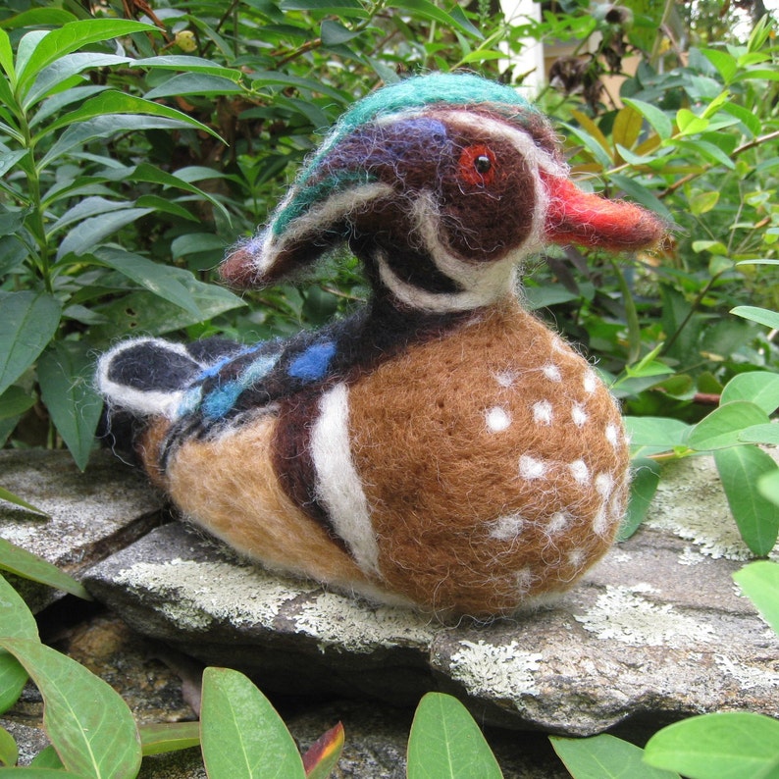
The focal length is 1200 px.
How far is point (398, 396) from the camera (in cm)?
31.4
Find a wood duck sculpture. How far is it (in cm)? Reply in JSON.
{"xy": [408, 373], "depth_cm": 31.6}
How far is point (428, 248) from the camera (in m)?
0.316
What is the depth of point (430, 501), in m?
0.312
